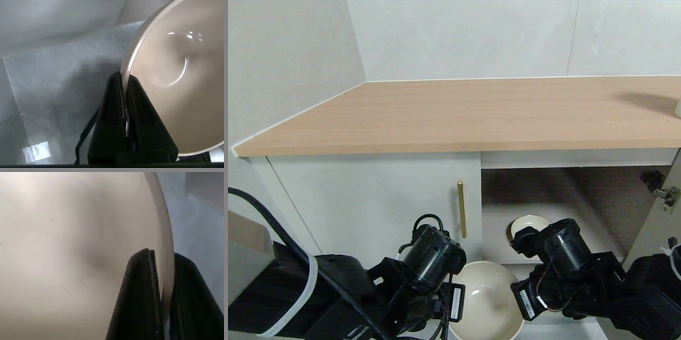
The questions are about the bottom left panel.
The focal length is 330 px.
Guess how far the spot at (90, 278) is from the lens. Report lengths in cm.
20 centimetres.
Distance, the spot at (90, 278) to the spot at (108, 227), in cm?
3 centimetres.
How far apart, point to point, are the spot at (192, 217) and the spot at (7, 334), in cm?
48 centimetres.
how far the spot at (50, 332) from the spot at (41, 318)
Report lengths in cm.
1 centimetre.
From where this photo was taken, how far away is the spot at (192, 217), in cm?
61 centimetres.
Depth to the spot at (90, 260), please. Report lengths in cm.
20 centimetres.
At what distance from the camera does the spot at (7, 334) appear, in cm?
20 centimetres.
